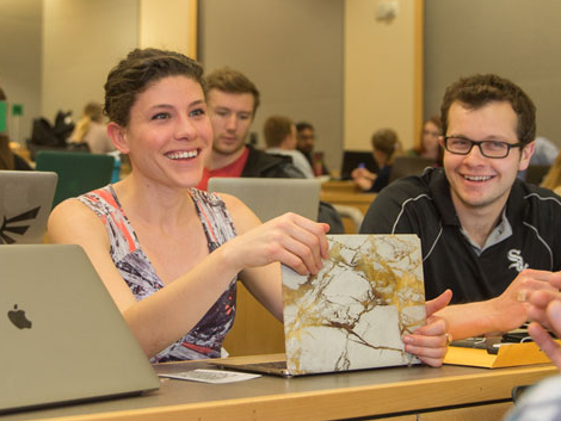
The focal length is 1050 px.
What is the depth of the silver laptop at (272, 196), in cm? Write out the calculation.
Edge pixels: (208, 190), (320, 192)
Actual span ≈ 35.4 cm
Span in pixels = √((320 - 208)² + (192 - 190)²) = 112 px
Distance from the camera = focal length × actual span / span in pixels = 1050 × 35.4 / 112 = 331.9 cm
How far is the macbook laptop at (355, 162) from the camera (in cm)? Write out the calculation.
Edge pixels: (340, 168), (379, 168)
Actual span ≈ 31.3 cm
Span in pixels = 379 - 340 = 39 px
Distance from the camera = focal length × actual span / span in pixels = 1050 × 31.3 / 39 = 842.7 cm
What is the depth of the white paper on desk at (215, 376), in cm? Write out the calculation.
Edge pixels: (157, 373), (258, 377)
Actual span ≈ 12.9 cm
Span in pixels = √((258 - 157)² + (377 - 373)²) = 101 px
Distance from the camera = focal length × actual span / span in pixels = 1050 × 12.9 / 101 = 134.1 cm
